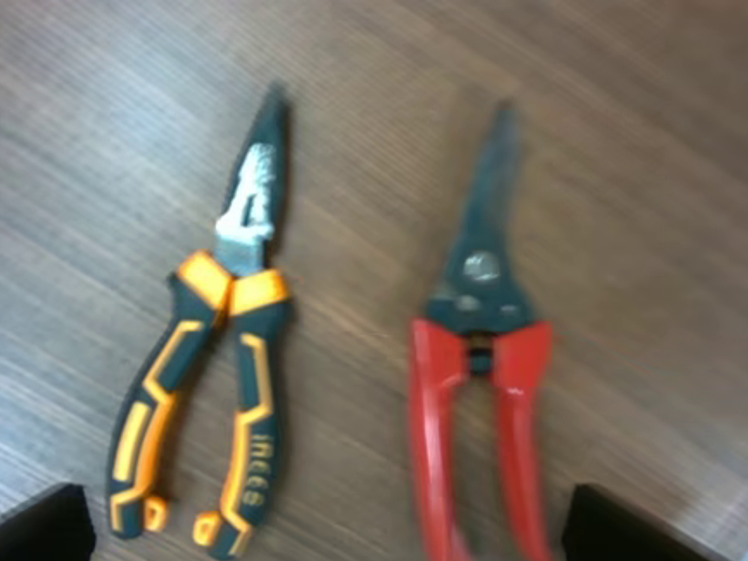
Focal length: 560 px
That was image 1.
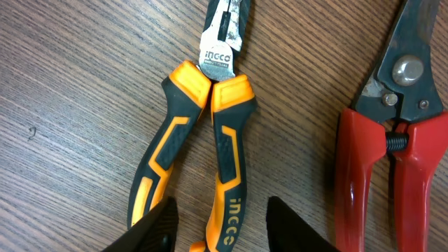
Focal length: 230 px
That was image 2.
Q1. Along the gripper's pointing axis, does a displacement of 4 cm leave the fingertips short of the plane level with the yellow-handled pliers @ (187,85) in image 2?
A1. no

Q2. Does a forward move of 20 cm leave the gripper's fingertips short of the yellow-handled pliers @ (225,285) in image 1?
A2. no

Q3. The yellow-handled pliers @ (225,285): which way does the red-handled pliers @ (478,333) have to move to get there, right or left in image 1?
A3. left

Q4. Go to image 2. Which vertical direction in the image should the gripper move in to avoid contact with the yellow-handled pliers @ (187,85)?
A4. down

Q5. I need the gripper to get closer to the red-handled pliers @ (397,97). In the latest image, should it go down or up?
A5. up

